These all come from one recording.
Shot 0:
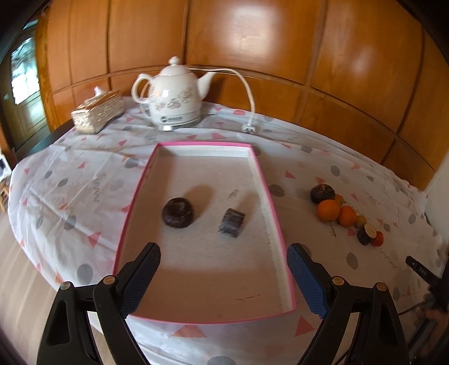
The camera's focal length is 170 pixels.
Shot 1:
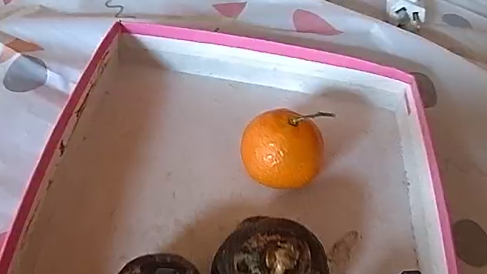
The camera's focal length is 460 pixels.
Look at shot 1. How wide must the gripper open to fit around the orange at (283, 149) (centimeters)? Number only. 4.0
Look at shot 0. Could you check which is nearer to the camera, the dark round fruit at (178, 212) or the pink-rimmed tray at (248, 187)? dark round fruit
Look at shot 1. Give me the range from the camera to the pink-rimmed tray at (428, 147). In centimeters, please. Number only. 23.5
